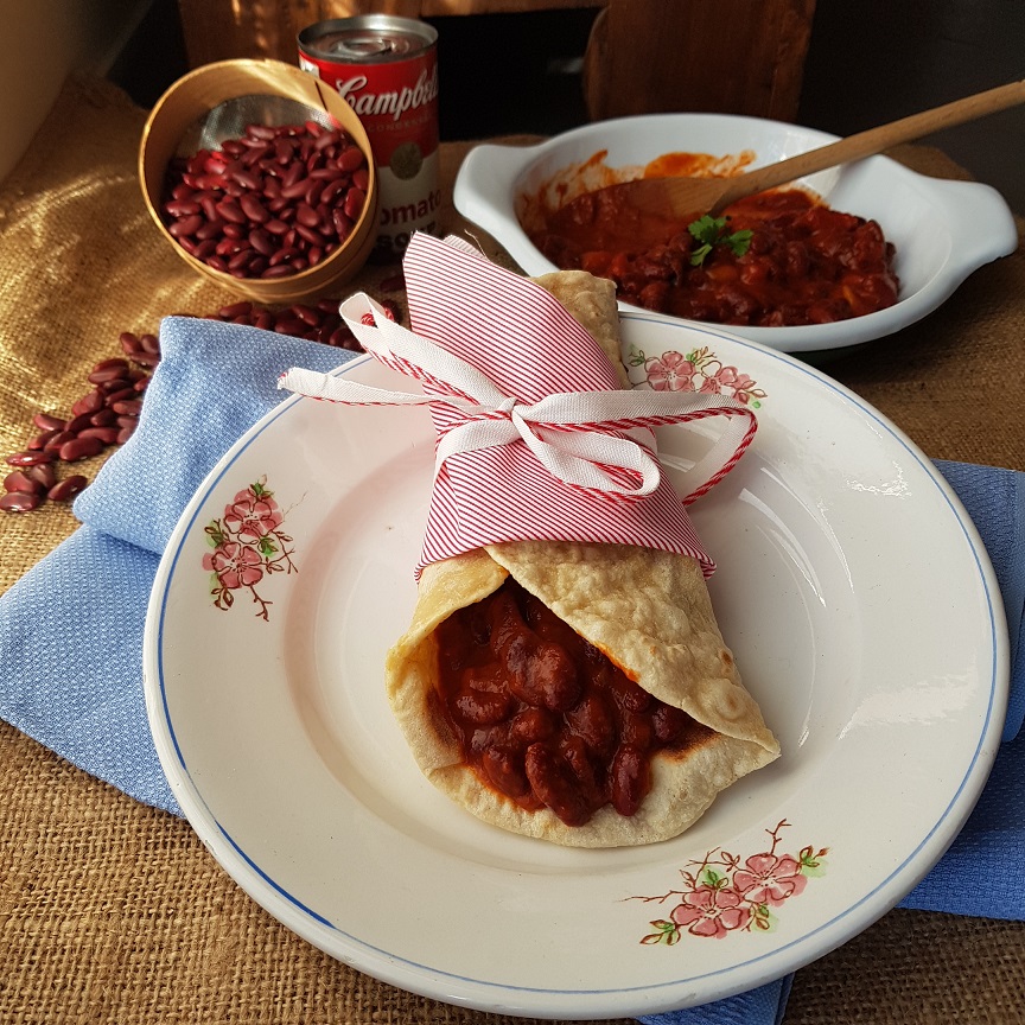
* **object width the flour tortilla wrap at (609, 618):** 0.10m.
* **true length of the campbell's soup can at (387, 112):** 0.10m.
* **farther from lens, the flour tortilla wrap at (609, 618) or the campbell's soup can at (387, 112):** The campbell's soup can.
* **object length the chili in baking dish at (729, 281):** 0.16m.
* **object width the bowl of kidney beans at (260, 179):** 0.11m.
